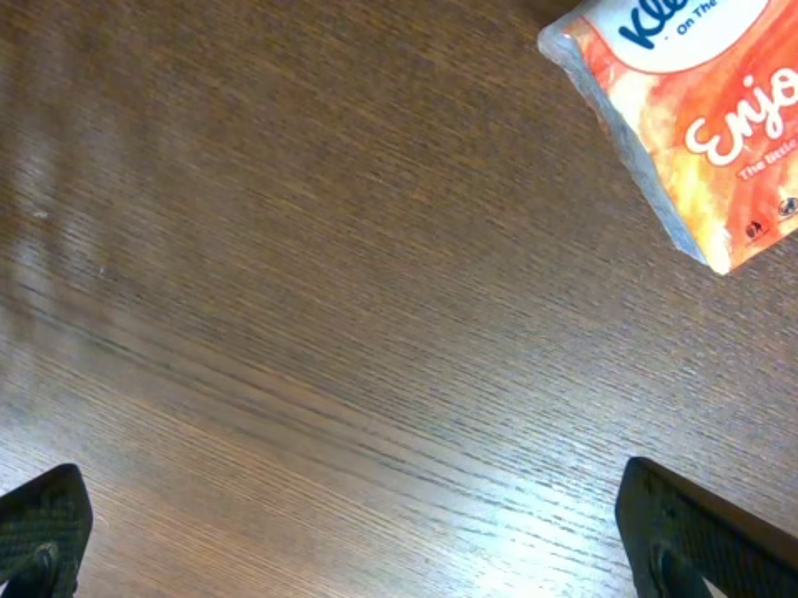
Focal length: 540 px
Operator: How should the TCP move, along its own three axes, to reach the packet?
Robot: Right by 8.2 cm, up by 6.3 cm, forward by 5.4 cm.
